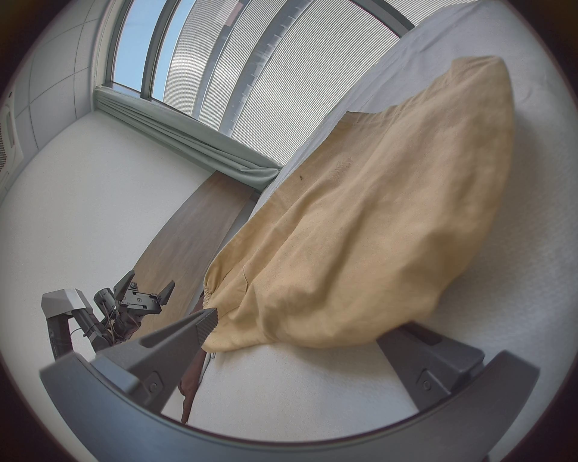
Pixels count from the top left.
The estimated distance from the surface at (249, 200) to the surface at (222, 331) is 1181 mm.
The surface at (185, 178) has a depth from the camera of 1094 mm.
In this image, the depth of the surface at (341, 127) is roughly 186 mm.
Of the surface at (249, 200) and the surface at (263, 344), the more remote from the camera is the surface at (249, 200).
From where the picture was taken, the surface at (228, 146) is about 1066 mm away.
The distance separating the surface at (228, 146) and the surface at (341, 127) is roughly 1148 mm.
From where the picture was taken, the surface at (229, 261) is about 308 mm away.
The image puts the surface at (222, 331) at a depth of 195 mm.
